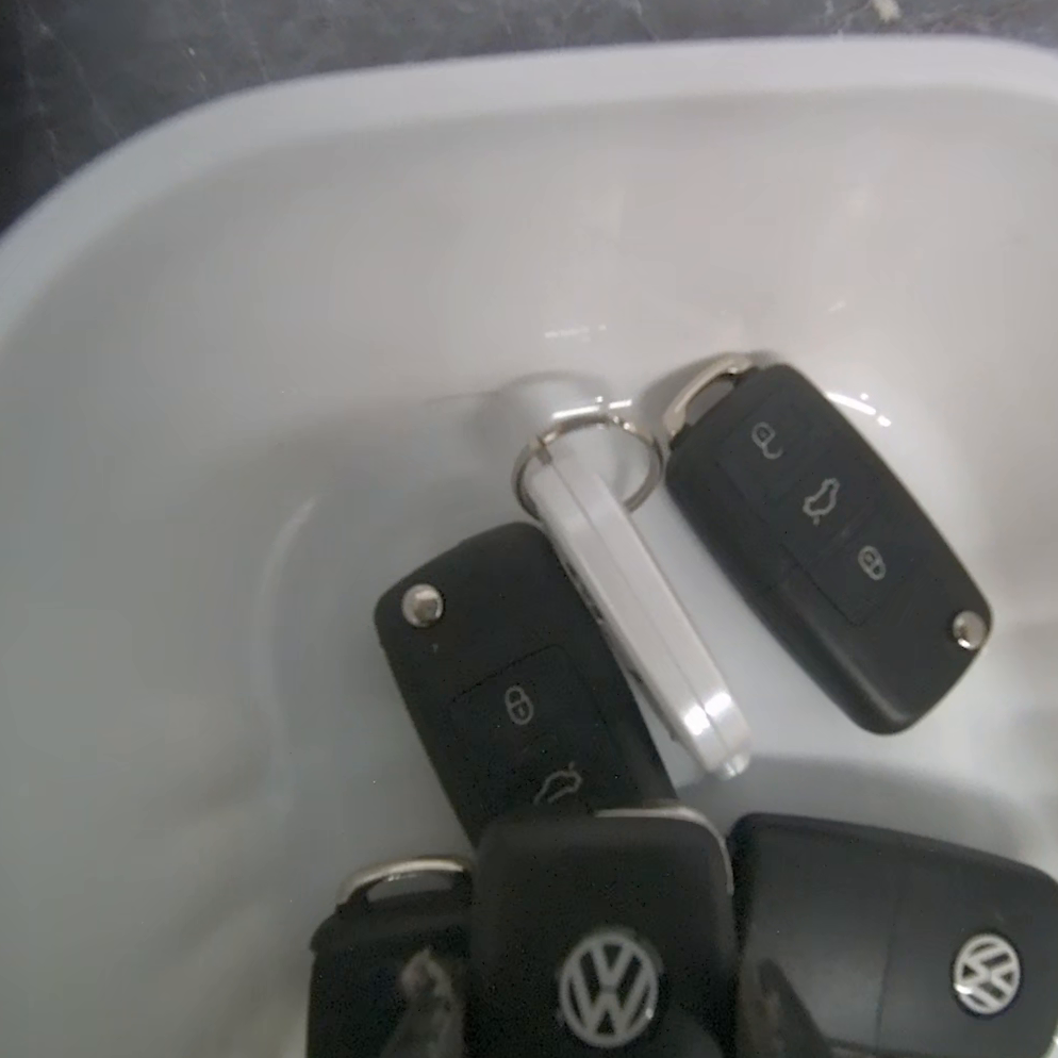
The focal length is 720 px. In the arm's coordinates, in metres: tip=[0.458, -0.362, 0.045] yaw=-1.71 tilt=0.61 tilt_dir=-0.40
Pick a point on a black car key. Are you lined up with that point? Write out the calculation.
Black car key: at (602, 994)
Spot straight below the gripper: (600, 994)
Error right in the picture ≈ -0.003 m
Error up in the picture ≈ 0.005 m
Picture right, in the arm's axes = (cos(yaw), sin(yaw)) = (cos(-1.71), sin(-1.71)) = (-0.139, -0.990)
Picture up, in the arm's axes = (-sin(yaw), cos(yaw)) = (0.990, -0.139)
Move = error right × picture right + error up × picture up = -0.003 × (-0.139, -0.990) + 0.005 × (0.990, -0.139) = (0.005, 0.002) m
Goal = tip + move = (0.458, -0.362) + (0.005, 0.002) = (0.463, -0.360) m
Length of the move = √(0.005² + 0.002²) = 0.005 m
Lined up (within 0.02 m)? 0.005 < 0.02, so yes
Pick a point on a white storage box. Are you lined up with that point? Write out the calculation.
White storage box: at (582, 73)
Spot straight below the gripper: (600, 994)
Error right in the picture ≈ -0.008 m
Error up in the picture ≈ 0.099 m
Picture right, in the arm's axes = (cos(yaw), sin(yaw)) = (cos(-1.71), sin(-1.71)) = (-0.139, -0.990)
Picture up, in the arm's axes = (-sin(yaw), cos(yaw)) = (0.990, -0.139)
Move = error right × picture right + error up × picture up = -0.008 × (-0.139, -0.990) + 0.099 × (0.990, -0.139) = (0.099, -0.006) m
Goal = tip + move = (0.458, -0.362) + (0.099, -0.006) = (0.557, -0.368) m
Length of the move = √(0.099² + (-0.006)²) = 0.099 m
Lined up (within 0.02 m)? 0.099 ≥ 0.02, so no
